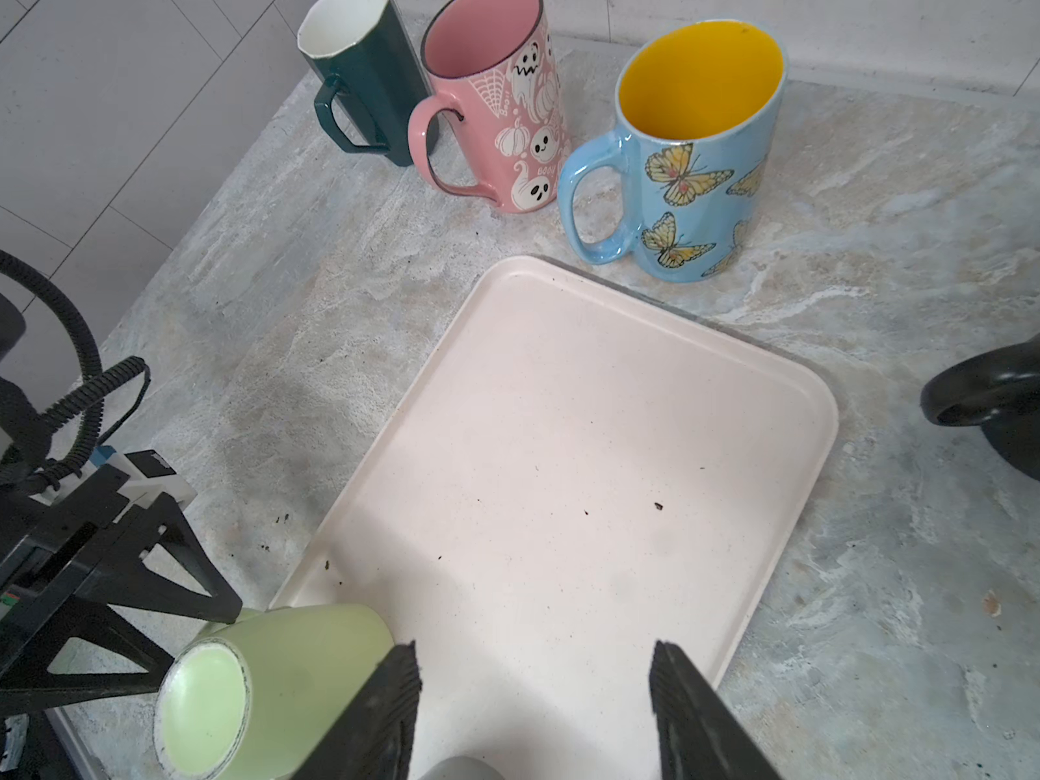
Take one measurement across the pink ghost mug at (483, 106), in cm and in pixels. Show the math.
True span: about 10.5 cm
Endpoints: (416, 106), (561, 106)
Span in pixels = 561 - 416 = 145 px
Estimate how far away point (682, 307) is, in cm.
31.9
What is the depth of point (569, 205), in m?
0.267
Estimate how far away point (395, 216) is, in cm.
42.9
